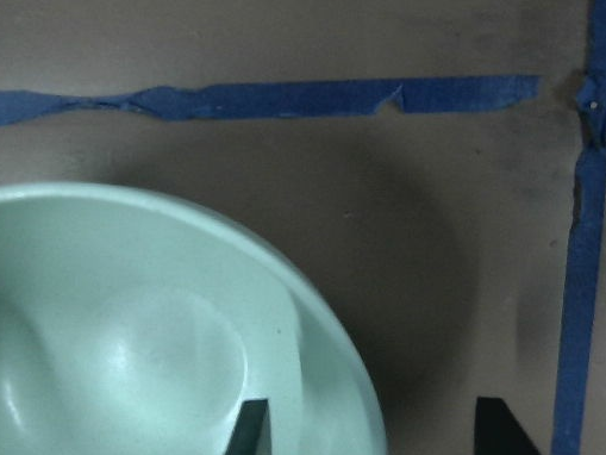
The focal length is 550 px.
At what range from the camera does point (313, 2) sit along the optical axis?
0.151 metres

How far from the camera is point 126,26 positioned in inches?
6.14

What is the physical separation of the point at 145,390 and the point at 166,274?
0.042 metres

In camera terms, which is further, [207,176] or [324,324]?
[207,176]

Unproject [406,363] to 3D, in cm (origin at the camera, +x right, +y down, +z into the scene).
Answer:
(3.4, 4.4, 17.7)

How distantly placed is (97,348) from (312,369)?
75 millimetres

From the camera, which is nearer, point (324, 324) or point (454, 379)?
point (324, 324)

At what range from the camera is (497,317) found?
0.562ft

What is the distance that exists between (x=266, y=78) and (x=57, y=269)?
80 mm

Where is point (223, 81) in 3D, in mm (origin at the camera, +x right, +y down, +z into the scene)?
(-23, -42, 158)

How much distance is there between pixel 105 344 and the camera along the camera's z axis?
17.6 cm

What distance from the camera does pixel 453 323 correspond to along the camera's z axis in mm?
172

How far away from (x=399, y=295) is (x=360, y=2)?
3.43 inches

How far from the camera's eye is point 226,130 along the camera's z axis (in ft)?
0.530

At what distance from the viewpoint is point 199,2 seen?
0.153 metres

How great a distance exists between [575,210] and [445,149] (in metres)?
0.044

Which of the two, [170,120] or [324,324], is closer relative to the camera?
[324,324]

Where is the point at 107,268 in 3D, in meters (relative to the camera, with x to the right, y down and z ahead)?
(-0.056, 0.012, 0.162)

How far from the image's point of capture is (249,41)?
0.155 meters

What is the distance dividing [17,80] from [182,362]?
0.096 m

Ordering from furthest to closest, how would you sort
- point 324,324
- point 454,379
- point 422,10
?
1. point 454,379
2. point 422,10
3. point 324,324

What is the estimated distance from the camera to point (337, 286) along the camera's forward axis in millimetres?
171

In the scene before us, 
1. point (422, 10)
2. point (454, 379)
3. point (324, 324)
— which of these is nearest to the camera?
point (324, 324)
